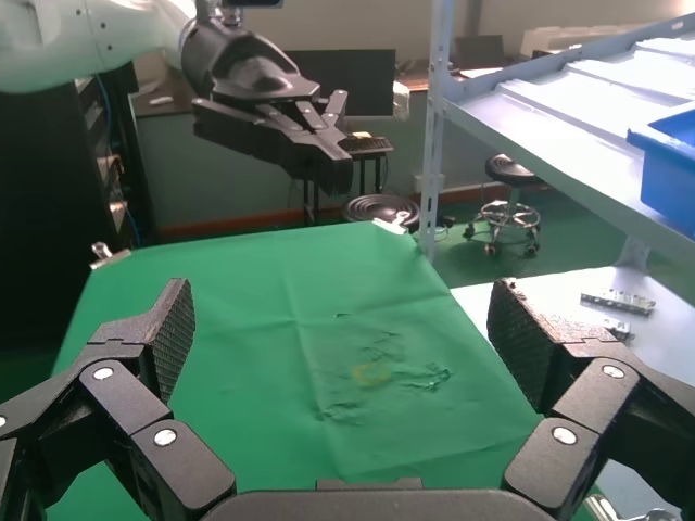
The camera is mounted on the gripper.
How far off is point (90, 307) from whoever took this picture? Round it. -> Roughly 0.69 m.
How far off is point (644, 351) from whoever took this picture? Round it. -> Roughly 0.76 m.
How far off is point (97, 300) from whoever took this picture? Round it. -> Roughly 0.71 m.
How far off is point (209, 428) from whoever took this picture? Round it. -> Roughly 0.54 m.
